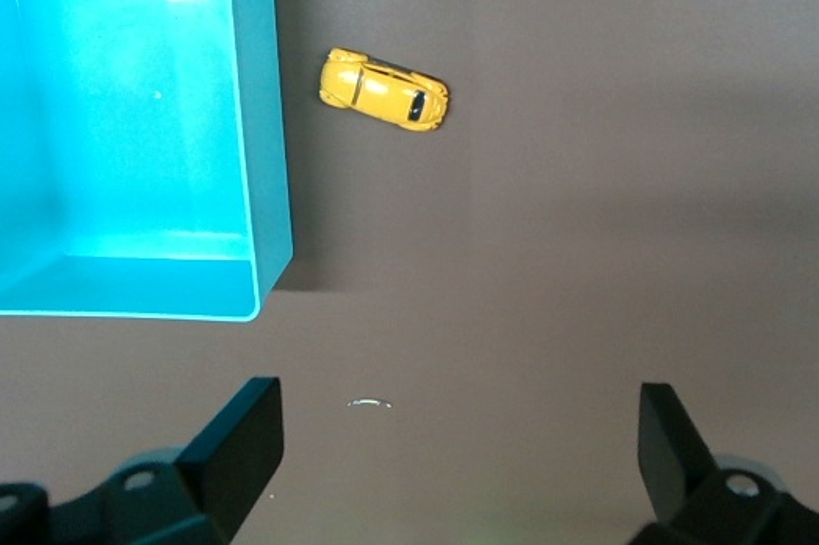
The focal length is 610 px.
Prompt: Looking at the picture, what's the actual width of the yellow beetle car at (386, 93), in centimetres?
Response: Best guess: 4.5 centimetres.

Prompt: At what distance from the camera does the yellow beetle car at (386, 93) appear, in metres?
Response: 0.487 metres or so.

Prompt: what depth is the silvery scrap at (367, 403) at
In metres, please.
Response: Maybe 0.595 metres.

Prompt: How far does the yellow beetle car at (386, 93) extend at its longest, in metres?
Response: Around 0.107 metres, longest side.

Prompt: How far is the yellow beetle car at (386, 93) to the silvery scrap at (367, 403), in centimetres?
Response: roughly 31.0 centimetres

